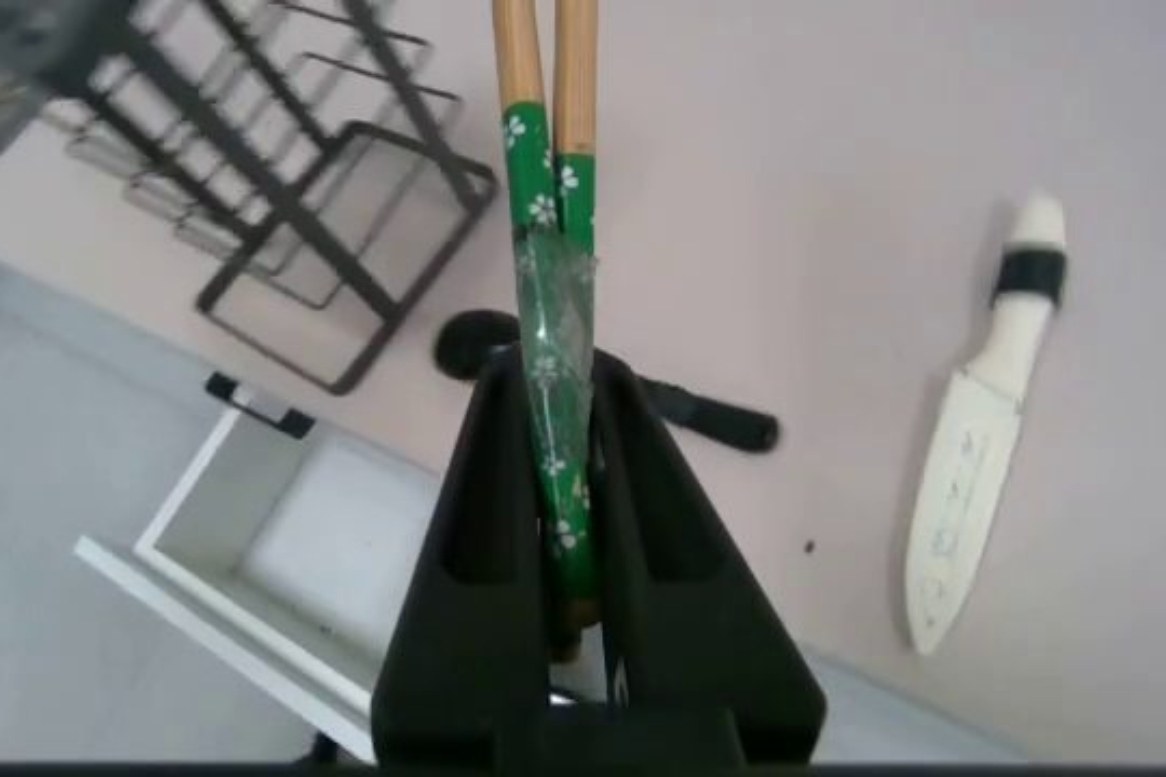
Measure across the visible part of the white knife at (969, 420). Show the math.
Physical span ≈ 3.1 cm
Opposite edges: (939, 411), (1018, 435)
Span in the image = √((1018 - 939)² + (435 - 411)²) = 83 px
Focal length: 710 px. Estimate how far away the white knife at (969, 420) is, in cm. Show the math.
Depth = focal length × physical span / span in the image = 710 × 3.1 / 83 = 26.5 cm
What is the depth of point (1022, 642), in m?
0.235
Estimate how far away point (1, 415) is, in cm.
138.3
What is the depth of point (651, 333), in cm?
31.2
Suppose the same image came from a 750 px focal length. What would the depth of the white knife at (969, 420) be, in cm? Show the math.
Depth = focal length × physical span / span in the image = 750 × 3.1 / 83 = 28.0 cm
